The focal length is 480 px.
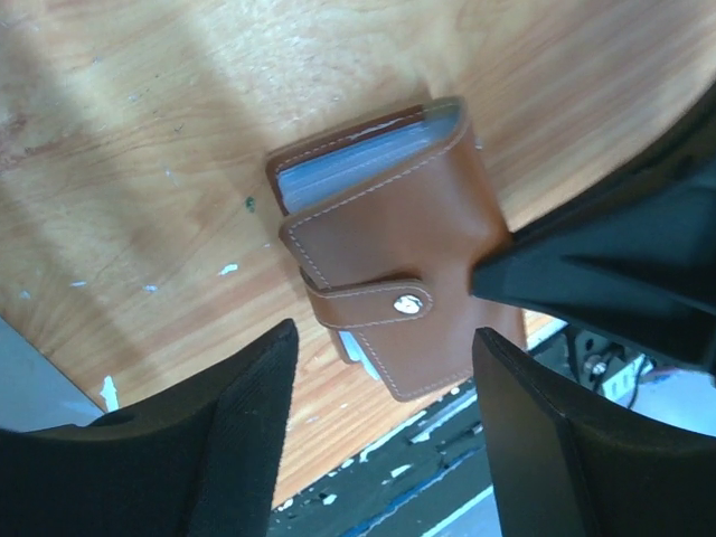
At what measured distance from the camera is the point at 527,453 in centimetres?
8.9

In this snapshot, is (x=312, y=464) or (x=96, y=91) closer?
(x=96, y=91)

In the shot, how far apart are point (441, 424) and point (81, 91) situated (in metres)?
0.235

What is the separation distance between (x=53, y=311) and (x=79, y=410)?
41 millimetres

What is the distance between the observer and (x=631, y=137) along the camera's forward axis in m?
0.224

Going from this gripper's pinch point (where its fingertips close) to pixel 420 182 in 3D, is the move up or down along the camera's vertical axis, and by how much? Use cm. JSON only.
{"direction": "up", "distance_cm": 4.7}

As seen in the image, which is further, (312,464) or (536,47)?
(312,464)

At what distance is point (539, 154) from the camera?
207 mm

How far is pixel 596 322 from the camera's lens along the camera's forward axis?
16.3cm

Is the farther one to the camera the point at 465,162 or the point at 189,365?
the point at 189,365

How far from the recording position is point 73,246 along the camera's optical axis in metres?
0.151

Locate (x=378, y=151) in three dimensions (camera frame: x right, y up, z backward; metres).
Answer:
(0.007, 0.038, -0.158)

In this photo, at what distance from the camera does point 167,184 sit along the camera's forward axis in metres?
0.153

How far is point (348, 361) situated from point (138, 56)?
13.4cm

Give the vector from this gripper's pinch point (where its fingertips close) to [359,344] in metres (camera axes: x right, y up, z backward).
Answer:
(-0.008, -0.010, -0.044)

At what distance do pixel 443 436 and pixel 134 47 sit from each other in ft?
0.812

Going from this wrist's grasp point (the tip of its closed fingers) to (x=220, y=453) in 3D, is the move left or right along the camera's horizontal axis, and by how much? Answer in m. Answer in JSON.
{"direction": "left", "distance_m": 0.031}

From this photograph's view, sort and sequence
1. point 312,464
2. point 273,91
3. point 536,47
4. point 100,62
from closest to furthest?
point 100,62
point 273,91
point 536,47
point 312,464

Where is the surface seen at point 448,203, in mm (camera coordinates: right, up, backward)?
(30, 22, -159)

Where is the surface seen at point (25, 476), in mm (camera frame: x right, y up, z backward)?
(-29, -18, -44)

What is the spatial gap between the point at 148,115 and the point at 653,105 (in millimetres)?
218

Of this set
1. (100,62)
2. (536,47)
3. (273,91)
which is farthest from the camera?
(536,47)

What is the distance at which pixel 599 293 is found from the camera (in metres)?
0.161

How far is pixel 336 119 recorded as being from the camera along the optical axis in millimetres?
164

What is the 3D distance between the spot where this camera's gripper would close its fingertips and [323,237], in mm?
38

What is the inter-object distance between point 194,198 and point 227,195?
1.0 cm

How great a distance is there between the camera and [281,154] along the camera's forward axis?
16.2cm
